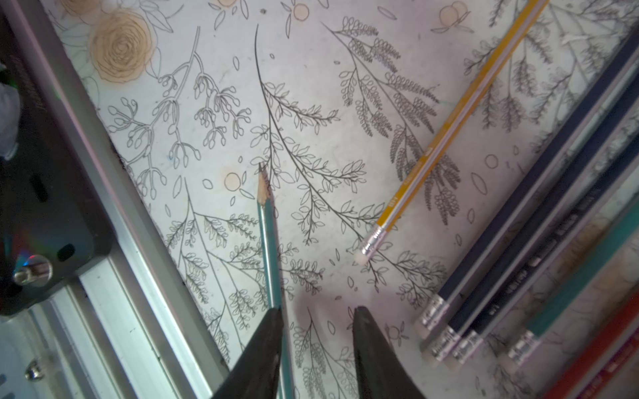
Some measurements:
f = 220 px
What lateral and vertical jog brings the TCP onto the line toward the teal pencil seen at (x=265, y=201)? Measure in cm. 2.7 to the left, then 3.3 up
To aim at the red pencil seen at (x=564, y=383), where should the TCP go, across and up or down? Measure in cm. 11.1 to the right, then 2.7 down
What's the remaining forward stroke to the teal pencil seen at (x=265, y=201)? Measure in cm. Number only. 4.1
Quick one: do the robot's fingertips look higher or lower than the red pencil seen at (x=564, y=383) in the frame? higher
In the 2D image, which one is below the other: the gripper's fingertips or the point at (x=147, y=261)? the gripper's fingertips
